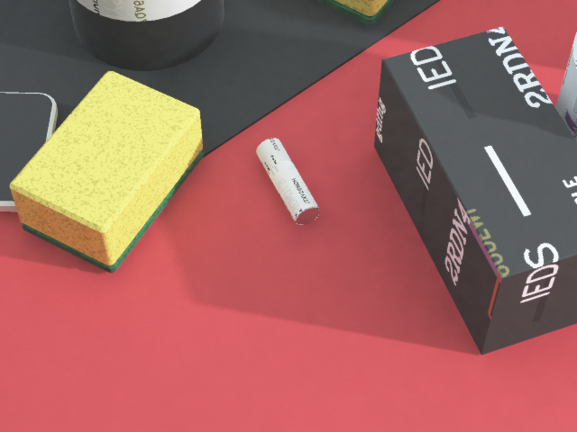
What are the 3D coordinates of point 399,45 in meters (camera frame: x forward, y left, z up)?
(0.704, -0.064, 0.099)

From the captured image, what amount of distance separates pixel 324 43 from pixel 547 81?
0.422 feet

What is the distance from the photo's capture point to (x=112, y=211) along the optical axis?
0.59 meters

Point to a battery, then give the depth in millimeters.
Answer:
[288, 181], 631 millimeters

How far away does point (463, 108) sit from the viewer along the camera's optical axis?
0.58 m

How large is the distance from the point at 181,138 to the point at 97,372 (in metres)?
0.12

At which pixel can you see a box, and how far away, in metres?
[485, 183], 0.559 metres

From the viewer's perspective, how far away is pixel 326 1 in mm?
716

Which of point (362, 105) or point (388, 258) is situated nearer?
point (388, 258)

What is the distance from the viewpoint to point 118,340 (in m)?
0.59

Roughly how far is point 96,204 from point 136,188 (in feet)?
0.07

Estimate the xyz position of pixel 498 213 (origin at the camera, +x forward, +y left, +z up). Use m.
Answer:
(0.549, -0.094, 0.001)

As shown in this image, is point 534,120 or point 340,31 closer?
point 534,120

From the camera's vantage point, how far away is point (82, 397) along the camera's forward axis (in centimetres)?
57.5

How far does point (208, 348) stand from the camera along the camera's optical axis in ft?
1.94

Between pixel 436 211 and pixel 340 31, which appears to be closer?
pixel 436 211

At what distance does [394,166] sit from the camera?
0.64m

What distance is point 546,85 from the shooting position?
687 mm

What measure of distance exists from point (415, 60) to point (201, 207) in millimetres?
135
